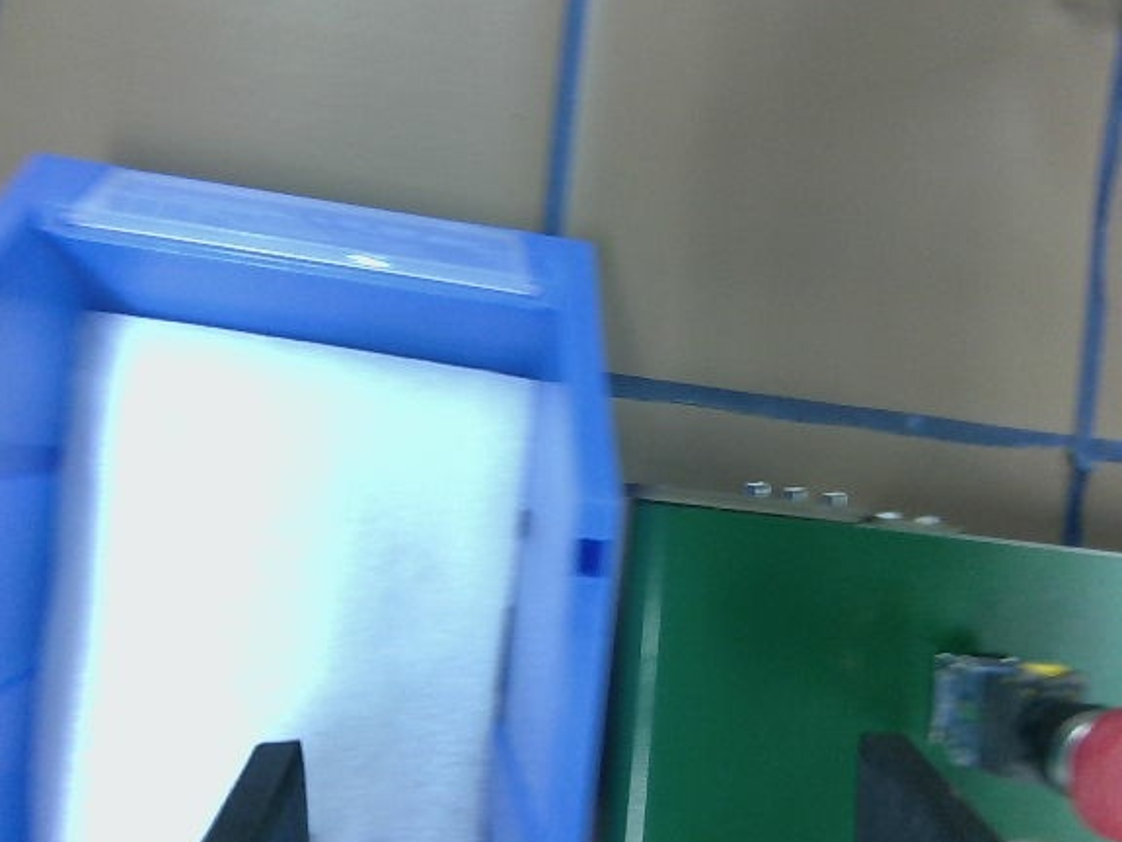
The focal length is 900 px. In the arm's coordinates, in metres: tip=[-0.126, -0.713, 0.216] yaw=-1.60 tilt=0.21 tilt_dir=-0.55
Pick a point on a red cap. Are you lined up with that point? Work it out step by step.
Red cap: at (1089, 800)
Going straight down, the gripper lands at: (492, 621)
Gap right in the picture ≈ 0.160 m
Gap up in the picture ≈ -0.041 m
Picture right, in the arm's axes = (cos(yaw), sin(yaw)) = (cos(-1.60), sin(-1.60)) = (-0.029, -1.000)
Picture up, in the arm's axes = (-sin(yaw), cos(yaw)) = (1.000, -0.029)
Move = gap right × picture right + gap up × picture up = 0.160 × (-0.029, -1.000) + (-0.041) × (1.000, -0.029) = (-0.046, -0.159) m
Target = tip + move = (-0.126, -0.713) + (-0.046, -0.159) = (-0.172, -0.872) m
Distance to move = √((-0.046)² + (-0.159)²) = 0.166 m
Lined up (within 0.02 m)? 0.166 ≥ 0.02, so no
